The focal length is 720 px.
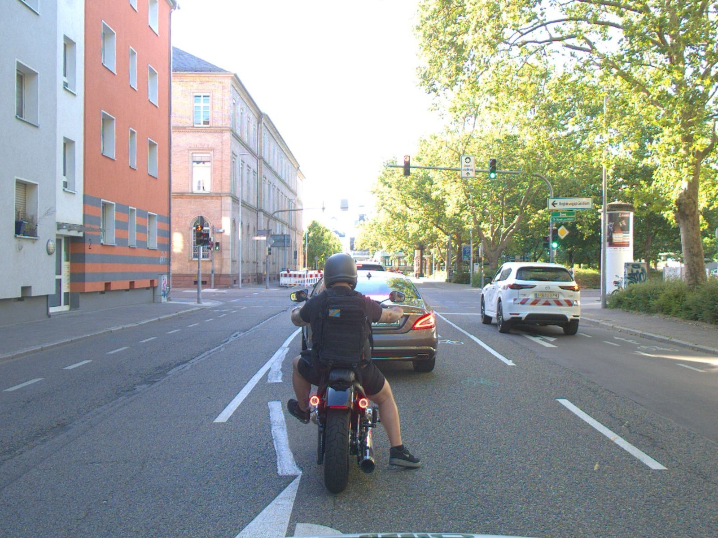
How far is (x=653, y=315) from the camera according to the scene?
2178 centimetres

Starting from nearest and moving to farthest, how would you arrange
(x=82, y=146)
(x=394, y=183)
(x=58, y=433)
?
(x=58, y=433) < (x=82, y=146) < (x=394, y=183)

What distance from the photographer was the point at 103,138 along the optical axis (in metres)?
24.4

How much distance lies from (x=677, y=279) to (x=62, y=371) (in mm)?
19210

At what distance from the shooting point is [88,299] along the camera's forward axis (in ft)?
74.4

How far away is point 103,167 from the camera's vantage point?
23.5m

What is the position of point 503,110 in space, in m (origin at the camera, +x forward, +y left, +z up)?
(23.84, -4.78, 5.02)

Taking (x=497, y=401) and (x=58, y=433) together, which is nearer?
(x=58, y=433)

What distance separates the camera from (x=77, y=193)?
21.5 m

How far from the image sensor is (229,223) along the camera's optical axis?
48341 mm

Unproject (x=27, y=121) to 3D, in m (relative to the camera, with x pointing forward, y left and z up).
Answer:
(18.09, 8.18, 3.48)

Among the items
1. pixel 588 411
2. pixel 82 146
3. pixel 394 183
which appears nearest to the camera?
pixel 588 411

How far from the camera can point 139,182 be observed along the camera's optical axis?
89.3 ft

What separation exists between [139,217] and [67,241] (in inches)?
217

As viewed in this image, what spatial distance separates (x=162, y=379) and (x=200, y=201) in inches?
1551

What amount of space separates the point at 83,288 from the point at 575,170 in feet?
123

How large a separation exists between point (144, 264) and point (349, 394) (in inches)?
963

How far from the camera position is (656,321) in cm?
1981

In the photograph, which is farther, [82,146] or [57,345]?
[82,146]

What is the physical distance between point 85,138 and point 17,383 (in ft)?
44.9

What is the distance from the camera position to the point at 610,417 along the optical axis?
752cm

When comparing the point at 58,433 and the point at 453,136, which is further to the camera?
the point at 453,136

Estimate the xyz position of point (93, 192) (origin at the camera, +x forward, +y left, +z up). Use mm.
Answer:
(22618, 8203, 2263)
